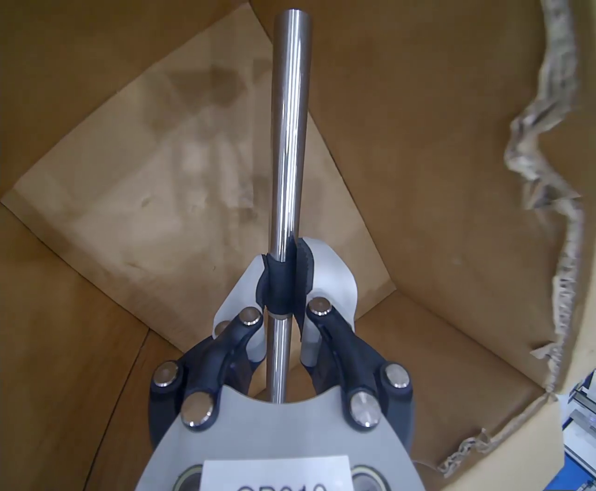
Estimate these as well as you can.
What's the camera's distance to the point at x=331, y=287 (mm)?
97 mm.

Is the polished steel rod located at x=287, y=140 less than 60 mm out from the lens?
No.

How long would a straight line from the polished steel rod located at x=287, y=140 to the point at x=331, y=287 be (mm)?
70 mm.

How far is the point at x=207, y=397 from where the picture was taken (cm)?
6.4 cm.

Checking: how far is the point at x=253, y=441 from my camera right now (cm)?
6.0 cm.

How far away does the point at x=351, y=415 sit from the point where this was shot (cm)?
6.0 cm.

